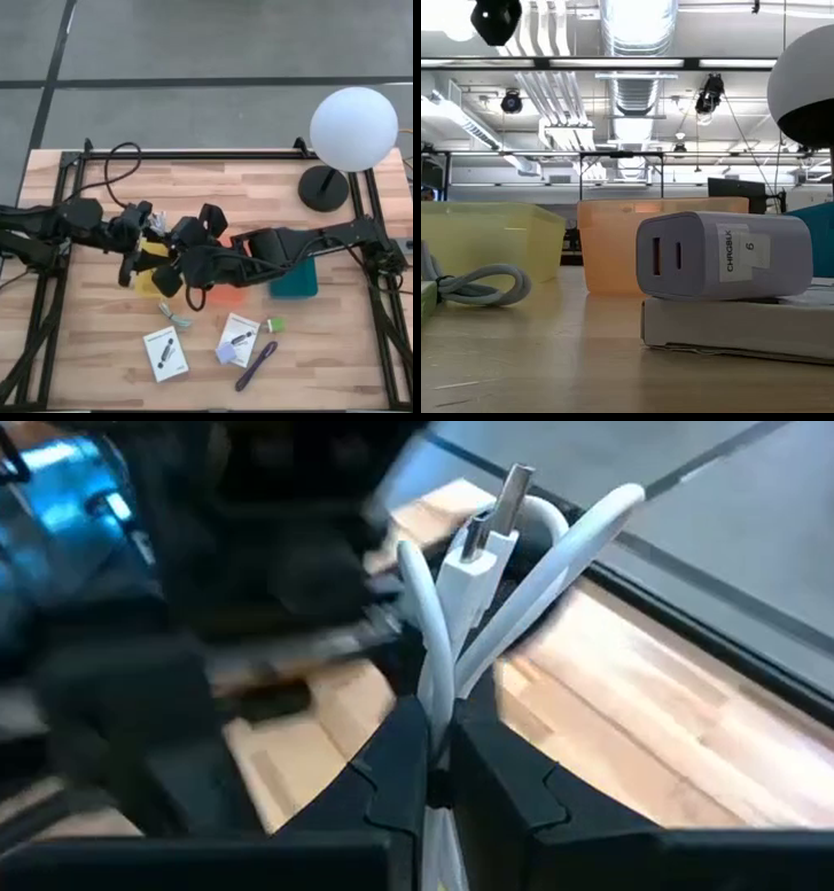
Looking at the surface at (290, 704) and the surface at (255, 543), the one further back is the surface at (290, 704).
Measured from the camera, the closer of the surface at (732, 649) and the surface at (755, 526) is the surface at (732, 649).
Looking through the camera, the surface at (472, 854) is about 8.7 centimeters away.
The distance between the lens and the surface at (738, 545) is 210.3 centimeters.
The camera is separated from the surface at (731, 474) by 242.5 centimeters.
